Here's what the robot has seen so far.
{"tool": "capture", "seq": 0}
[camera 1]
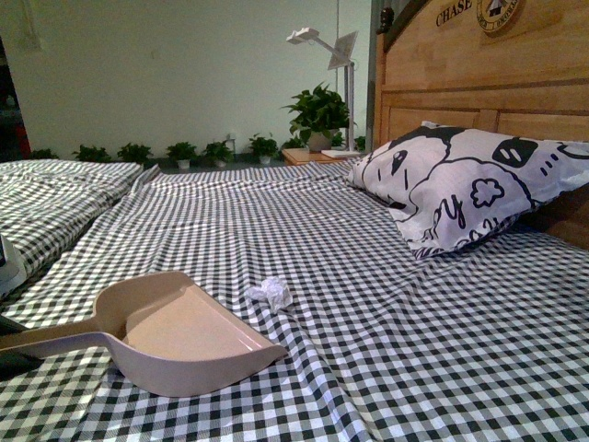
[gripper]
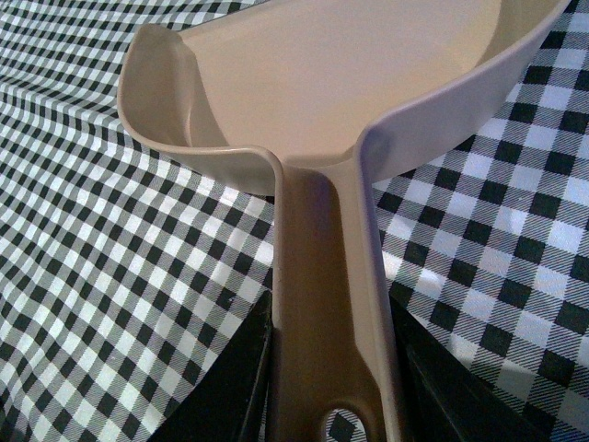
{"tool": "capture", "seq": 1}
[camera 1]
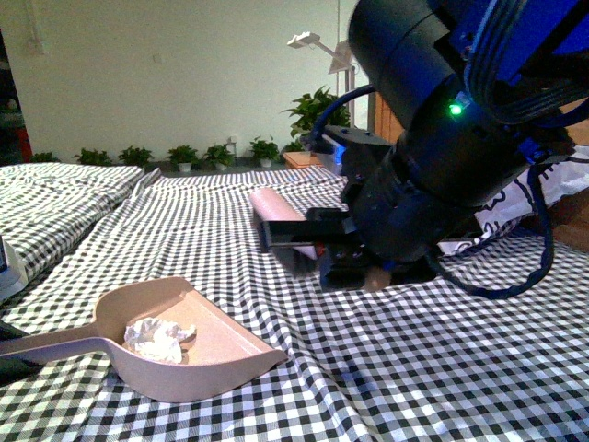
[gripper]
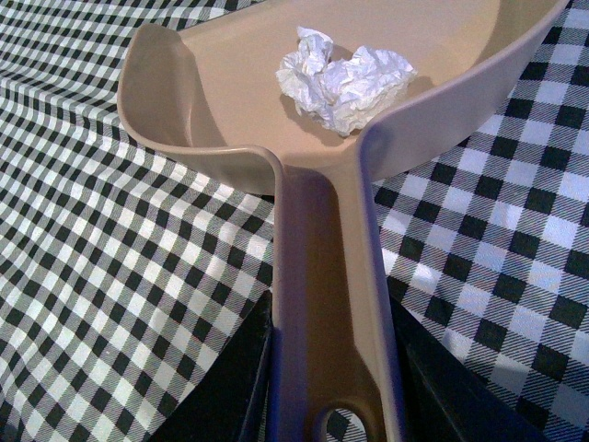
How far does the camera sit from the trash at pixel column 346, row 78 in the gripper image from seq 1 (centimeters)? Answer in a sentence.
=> The camera is 17.5 centimeters from the trash at pixel column 346, row 78 in the gripper image from seq 1.
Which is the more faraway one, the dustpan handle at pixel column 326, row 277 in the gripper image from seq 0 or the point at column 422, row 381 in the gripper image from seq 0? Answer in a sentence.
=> The dustpan handle at pixel column 326, row 277 in the gripper image from seq 0, it's more distant.
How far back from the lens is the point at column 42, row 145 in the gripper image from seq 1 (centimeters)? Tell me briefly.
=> Approximately 31.0 centimeters.
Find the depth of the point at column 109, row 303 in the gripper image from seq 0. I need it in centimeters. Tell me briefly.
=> Around 22.6 centimeters.
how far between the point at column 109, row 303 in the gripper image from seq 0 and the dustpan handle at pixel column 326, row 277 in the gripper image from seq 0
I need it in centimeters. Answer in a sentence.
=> It comes to 18.0 centimeters.
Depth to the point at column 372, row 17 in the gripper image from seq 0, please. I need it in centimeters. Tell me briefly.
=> 19.6 centimeters, roughly.
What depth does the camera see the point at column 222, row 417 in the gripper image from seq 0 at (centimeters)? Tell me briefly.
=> Maybe 6.1 centimeters.
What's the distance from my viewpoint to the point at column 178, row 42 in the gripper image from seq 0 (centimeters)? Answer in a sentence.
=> The depth is 23.4 centimeters.
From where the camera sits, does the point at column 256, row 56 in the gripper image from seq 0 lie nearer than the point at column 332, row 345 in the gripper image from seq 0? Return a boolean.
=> False
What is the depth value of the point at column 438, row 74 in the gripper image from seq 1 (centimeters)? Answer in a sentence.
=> The point at column 438, row 74 in the gripper image from seq 1 sits about 17.4 centimeters away.
